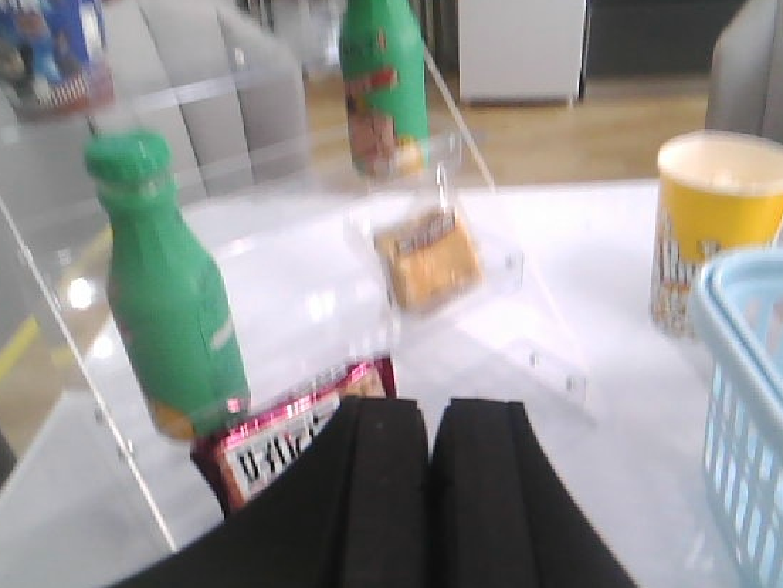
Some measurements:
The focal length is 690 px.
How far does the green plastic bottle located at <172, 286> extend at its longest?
0.193m.
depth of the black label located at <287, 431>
0.445m.
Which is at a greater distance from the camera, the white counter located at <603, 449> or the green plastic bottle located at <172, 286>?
The white counter.
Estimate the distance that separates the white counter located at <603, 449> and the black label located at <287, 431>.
0.273m.
